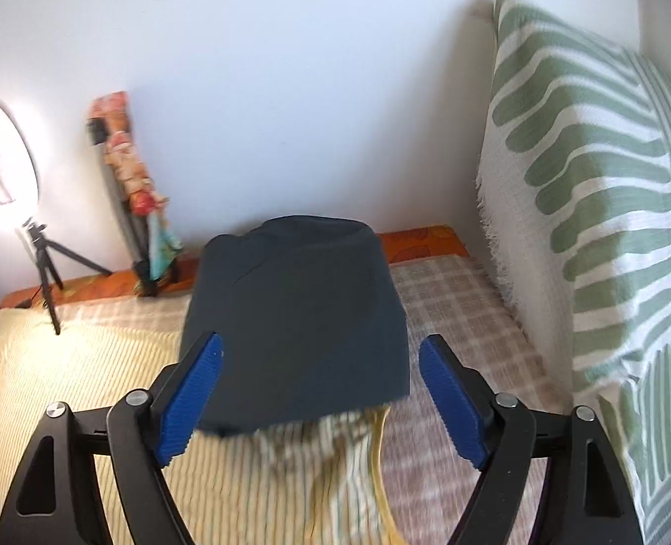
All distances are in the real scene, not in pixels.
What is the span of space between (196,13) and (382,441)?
543 mm

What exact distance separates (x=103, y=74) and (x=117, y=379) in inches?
17.16

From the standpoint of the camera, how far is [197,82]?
1.061 ft

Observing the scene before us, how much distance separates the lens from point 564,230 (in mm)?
291

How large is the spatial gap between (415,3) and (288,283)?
1.331 feet

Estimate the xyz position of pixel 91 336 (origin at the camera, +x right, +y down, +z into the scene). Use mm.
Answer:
(-400, 114, 385)

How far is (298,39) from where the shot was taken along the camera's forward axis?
30.7cm

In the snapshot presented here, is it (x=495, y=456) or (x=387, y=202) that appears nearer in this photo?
(x=495, y=456)

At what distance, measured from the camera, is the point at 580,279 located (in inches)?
10.74

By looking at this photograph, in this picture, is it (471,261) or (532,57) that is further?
(471,261)

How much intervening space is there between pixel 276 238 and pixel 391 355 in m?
0.225

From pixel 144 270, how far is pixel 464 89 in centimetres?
56.4

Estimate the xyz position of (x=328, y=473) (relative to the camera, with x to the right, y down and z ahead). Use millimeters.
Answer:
(-4, 191, 247)

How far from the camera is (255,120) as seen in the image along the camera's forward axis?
1.234 ft

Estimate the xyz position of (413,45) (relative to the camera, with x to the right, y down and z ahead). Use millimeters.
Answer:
(111, -305, 325)

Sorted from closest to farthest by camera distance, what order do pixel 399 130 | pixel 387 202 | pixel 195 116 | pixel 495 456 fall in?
pixel 495 456, pixel 195 116, pixel 399 130, pixel 387 202

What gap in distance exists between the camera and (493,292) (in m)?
0.409

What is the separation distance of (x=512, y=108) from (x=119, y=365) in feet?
2.081

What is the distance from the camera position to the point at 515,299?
365 millimetres

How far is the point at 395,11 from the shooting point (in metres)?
0.290

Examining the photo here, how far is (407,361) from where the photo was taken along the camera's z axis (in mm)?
272

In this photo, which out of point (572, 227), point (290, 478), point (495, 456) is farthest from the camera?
point (572, 227)
